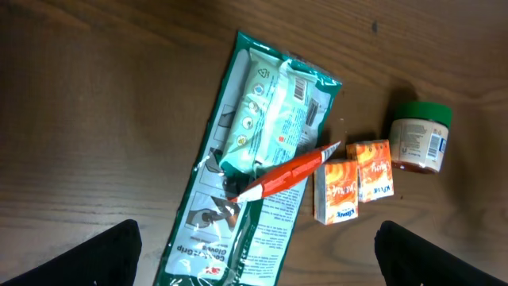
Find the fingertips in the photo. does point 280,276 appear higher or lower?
Point 280,276 is lower in the photo.
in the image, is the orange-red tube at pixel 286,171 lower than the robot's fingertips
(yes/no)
No.
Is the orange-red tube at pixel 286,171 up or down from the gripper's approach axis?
In the tool frame, the vertical direction toward the orange-red tube at pixel 286,171 is down.
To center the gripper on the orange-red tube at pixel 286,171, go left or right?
I'd say right.
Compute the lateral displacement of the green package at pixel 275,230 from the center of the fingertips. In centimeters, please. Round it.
Estimate: 2 centimeters to the right.
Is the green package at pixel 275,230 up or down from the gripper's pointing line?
In the gripper frame, the vertical direction toward the green package at pixel 275,230 is down.
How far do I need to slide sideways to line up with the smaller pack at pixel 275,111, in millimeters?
Roughly 20 millimeters to the right for the smaller pack at pixel 275,111.
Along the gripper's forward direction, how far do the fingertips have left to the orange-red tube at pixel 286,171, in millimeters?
I'd say 156 millimeters.
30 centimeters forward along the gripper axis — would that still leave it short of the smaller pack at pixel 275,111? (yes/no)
no
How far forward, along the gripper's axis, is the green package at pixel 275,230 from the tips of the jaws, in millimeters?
Approximately 150 millimeters.
